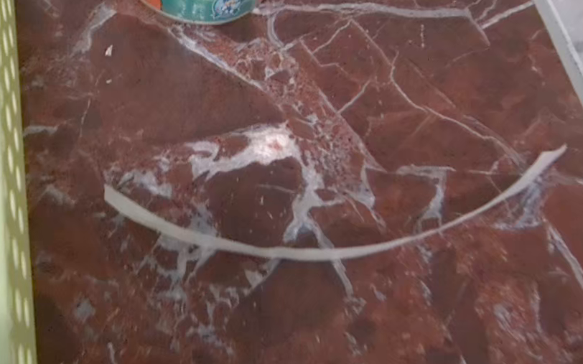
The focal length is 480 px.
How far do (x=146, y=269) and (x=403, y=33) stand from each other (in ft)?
0.586

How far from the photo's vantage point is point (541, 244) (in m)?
0.248

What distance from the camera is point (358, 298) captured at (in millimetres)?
211

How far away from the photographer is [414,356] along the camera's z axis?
0.689 ft

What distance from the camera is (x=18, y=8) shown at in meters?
0.208

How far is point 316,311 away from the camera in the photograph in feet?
0.669

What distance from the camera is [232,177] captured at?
21.2cm

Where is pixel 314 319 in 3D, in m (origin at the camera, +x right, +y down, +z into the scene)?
(0.007, 0.051, 0.203)

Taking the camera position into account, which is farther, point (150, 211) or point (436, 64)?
point (436, 64)

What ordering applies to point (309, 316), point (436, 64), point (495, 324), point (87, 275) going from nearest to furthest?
point (87, 275), point (309, 316), point (495, 324), point (436, 64)

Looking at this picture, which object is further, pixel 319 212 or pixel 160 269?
pixel 319 212

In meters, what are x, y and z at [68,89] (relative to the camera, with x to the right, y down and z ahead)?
(-0.101, -0.039, 0.202)

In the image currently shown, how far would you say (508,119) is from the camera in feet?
0.885

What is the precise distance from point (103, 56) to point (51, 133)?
0.043 metres

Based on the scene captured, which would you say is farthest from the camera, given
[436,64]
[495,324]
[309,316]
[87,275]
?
[436,64]

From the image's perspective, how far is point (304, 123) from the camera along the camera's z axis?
0.233 m

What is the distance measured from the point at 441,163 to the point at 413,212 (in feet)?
0.100

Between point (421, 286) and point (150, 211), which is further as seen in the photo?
point (421, 286)

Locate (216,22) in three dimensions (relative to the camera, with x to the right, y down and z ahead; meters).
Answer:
(-0.038, -0.075, 0.233)

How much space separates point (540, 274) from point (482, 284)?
30 mm

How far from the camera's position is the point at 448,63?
0.893 feet

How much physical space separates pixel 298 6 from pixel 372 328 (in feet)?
0.502
